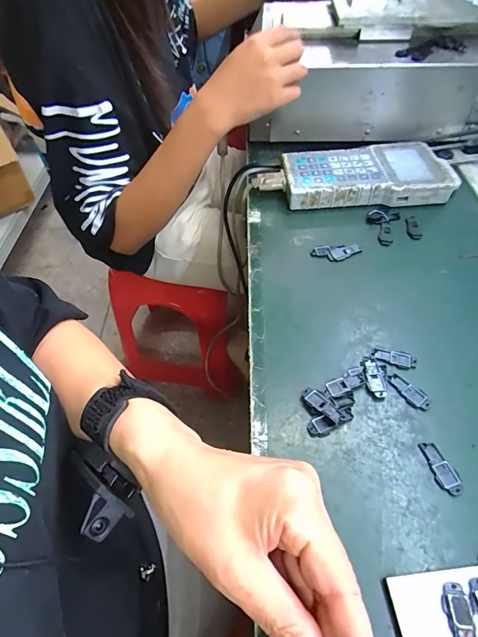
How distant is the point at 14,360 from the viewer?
0.24 meters

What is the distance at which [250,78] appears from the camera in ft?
1.47

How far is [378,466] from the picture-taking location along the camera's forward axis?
29.5 centimetres

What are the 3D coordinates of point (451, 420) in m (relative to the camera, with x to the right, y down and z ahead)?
(0.173, 0.083, 0.314)

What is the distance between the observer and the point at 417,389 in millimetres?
331

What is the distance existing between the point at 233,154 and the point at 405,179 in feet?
1.64

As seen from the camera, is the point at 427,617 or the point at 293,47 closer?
the point at 427,617

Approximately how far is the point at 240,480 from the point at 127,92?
53.9 cm

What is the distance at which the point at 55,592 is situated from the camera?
204 mm

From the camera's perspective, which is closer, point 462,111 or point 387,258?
point 387,258

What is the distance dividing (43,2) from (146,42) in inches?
5.37

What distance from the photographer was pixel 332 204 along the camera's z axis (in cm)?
48.6

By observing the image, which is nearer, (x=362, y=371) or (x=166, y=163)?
(x=362, y=371)

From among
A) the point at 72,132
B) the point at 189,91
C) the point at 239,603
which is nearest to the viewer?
the point at 239,603

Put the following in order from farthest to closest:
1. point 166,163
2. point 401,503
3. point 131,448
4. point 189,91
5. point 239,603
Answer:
point 189,91
point 166,163
point 401,503
point 131,448
point 239,603

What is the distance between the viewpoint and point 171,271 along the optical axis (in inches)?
29.69

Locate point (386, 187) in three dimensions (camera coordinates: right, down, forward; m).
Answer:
(0.180, -0.160, 0.470)

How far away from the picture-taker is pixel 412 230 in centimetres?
45.6

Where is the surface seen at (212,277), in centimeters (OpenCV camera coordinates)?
(-5.0, -7.9, 73.4)

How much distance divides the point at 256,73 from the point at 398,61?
0.20m

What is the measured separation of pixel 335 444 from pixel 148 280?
2.112 feet

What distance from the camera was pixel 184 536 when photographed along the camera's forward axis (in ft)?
0.61

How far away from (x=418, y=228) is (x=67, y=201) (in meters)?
0.48
